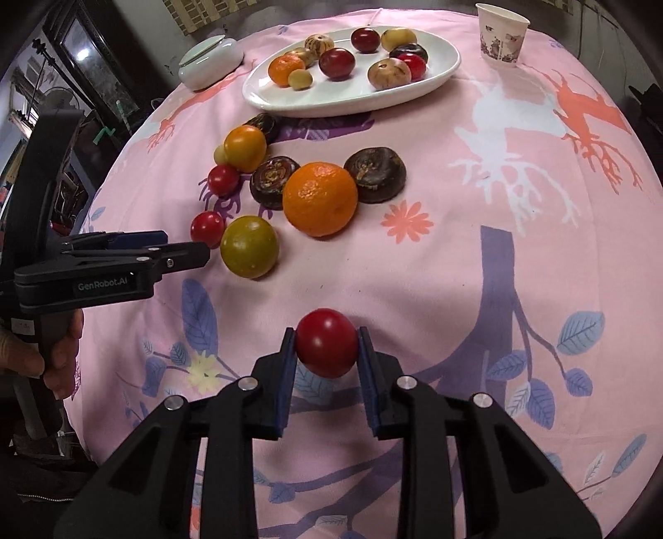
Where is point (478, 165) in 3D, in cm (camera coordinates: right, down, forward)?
(11.3, -8.0, 15.7)

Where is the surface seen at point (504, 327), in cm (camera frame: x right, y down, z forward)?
(10.1, 3.2, 11.9)

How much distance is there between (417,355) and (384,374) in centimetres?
5.2

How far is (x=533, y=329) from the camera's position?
112 millimetres

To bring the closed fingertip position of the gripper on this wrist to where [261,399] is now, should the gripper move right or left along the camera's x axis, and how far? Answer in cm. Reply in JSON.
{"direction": "left", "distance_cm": 2.4}

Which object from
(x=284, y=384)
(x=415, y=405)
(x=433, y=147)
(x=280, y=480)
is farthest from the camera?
(x=433, y=147)

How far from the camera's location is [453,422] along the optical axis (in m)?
0.06

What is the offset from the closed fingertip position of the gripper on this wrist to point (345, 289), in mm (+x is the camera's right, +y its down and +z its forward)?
(9, -26, 25)

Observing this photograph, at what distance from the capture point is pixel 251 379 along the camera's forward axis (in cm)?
8.2

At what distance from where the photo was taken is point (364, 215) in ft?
0.55

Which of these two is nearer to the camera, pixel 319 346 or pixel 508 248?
pixel 319 346

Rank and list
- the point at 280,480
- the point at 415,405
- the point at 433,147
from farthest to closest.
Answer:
1. the point at 433,147
2. the point at 280,480
3. the point at 415,405

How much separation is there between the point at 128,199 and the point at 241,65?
1.109 ft

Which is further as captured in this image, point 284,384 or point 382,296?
point 382,296

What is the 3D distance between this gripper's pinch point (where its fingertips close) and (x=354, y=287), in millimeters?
38

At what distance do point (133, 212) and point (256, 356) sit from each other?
0.917 ft

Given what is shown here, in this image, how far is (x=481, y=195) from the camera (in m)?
0.15

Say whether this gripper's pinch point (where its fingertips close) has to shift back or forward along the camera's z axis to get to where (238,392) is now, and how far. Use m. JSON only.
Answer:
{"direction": "back", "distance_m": 0.055}

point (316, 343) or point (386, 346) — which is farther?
point (386, 346)

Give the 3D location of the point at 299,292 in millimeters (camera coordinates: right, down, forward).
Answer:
(-19, 14, 161)

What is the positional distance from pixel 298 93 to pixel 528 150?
0.25 metres

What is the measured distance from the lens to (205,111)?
30.7 centimetres

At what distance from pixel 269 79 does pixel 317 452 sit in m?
0.40

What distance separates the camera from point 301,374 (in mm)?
142

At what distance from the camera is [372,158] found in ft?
0.53

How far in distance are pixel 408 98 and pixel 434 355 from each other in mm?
202

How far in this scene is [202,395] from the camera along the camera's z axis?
147 mm
